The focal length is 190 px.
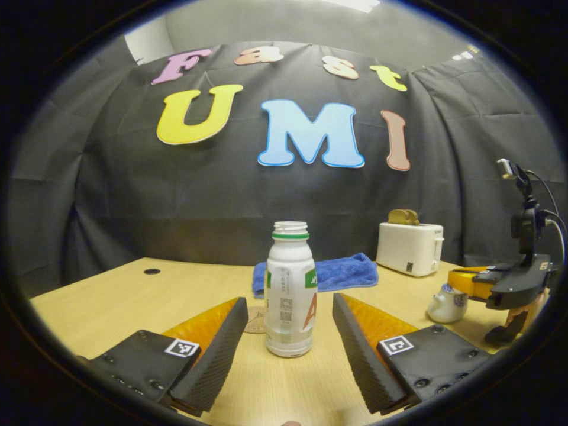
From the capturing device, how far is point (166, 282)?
412mm

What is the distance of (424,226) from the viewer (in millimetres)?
423

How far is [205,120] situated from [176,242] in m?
0.509

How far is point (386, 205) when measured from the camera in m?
0.658

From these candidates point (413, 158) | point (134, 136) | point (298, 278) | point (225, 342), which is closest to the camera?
point (225, 342)

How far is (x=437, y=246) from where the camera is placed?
1.332ft

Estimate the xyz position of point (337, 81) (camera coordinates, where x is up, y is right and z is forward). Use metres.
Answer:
(0.680, 0.241, 0.639)

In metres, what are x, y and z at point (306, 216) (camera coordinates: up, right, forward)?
(-0.012, 0.073, 0.616)

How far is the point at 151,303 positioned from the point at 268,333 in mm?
285

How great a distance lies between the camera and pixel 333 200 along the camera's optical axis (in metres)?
0.627

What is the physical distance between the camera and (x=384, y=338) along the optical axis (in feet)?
0.228

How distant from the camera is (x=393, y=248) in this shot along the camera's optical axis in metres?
0.525

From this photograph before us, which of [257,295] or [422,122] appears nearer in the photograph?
[257,295]

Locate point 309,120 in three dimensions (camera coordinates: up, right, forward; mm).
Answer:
(383, 93, 613)

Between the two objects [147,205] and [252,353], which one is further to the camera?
[147,205]

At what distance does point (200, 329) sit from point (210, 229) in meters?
0.535

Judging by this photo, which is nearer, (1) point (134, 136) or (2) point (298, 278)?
(2) point (298, 278)

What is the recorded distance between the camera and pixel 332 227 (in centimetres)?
62.8

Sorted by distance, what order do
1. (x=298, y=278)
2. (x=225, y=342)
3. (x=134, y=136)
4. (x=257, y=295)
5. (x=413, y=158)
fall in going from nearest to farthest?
1. (x=225, y=342)
2. (x=298, y=278)
3. (x=257, y=295)
4. (x=134, y=136)
5. (x=413, y=158)

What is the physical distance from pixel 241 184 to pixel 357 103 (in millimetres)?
629

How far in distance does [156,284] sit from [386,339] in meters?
0.525

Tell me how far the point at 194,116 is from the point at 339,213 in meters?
0.674

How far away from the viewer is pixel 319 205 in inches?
24.43
